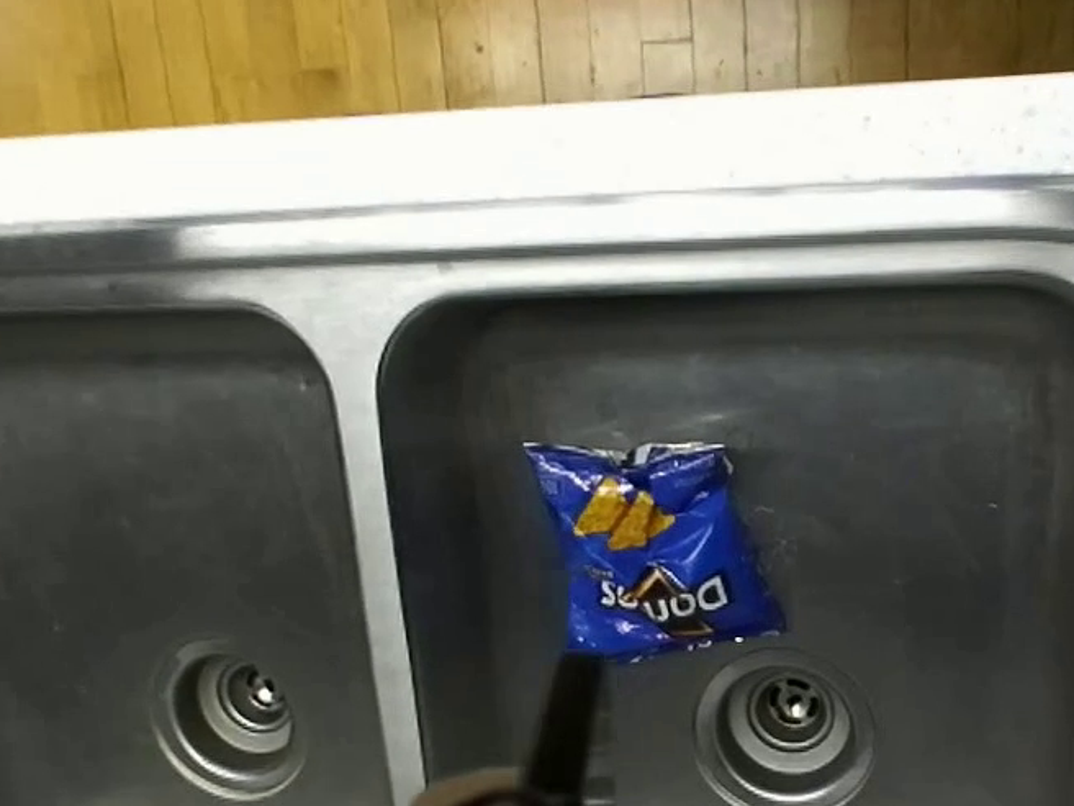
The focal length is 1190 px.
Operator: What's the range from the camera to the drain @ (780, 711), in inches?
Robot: 31.0in, roughly.
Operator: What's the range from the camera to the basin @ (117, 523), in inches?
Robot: 30.7in, roughly.
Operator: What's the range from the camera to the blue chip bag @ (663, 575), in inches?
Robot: 26.6in, roughly.
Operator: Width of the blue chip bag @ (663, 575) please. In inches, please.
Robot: That'd be about 4.0in.
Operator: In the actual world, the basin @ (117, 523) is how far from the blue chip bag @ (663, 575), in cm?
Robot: About 37.6cm.
